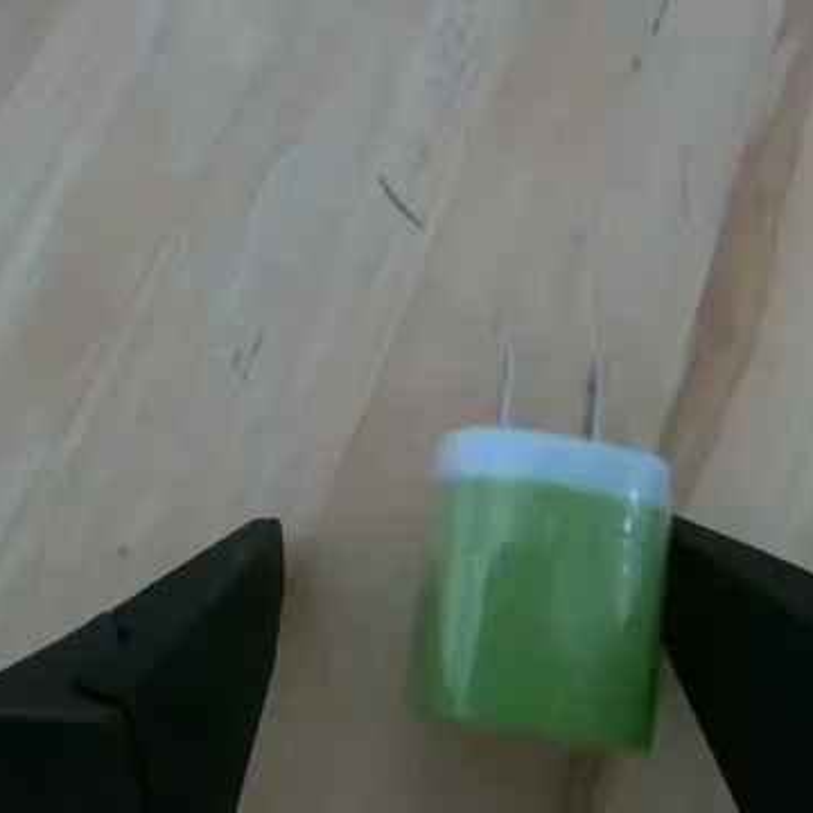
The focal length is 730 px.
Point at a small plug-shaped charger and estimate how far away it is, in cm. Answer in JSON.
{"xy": [545, 581], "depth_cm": 9.2}
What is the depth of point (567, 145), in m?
0.133
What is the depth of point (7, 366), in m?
0.126
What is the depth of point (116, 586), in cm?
11.4
